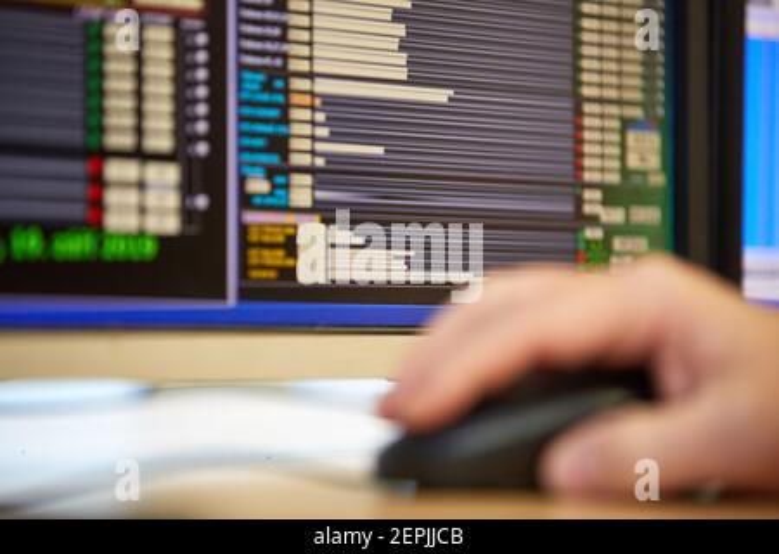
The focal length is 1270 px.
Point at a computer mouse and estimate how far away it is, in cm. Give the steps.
Position in the image: (509, 431)
Endpoints: (381, 476), (648, 373)
Size in pixels = sqrt((648 - 381)**2 + (476 - 373)**2) = 286 px
Actual size ~ 9.5 cm
Depth = focal length * actual size / size in pixels = 1270 * 9.5 / 286 = 42.2 cm
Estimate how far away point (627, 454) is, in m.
0.404
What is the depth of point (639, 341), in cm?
43.2
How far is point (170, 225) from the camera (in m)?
0.551
